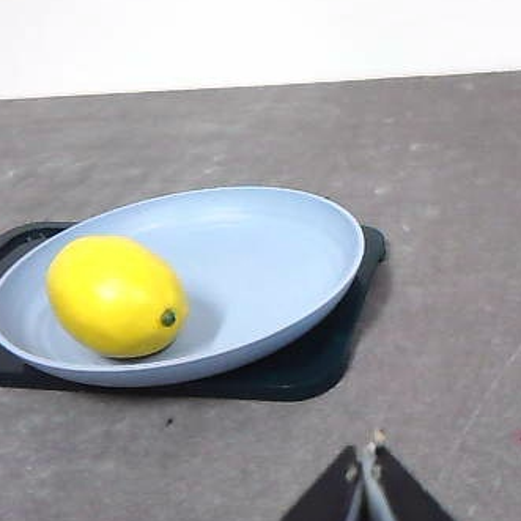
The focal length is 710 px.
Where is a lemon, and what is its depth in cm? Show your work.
Position in the image: (117, 296)
Opposite edges: (55, 256), (175, 336)
Span in pixels = √((175 - 55)² + (336 - 256)²) = 144 px
Real span ≈ 7.0 cm
Distance from the camera = focal length · real span / span in pixels = 710 · 7.0 / 144 = 34.5 cm
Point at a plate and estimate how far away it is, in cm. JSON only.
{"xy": [266, 258], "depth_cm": 42.4}
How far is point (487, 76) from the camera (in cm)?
71.9
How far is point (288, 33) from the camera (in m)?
0.74
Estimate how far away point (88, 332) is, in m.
0.33
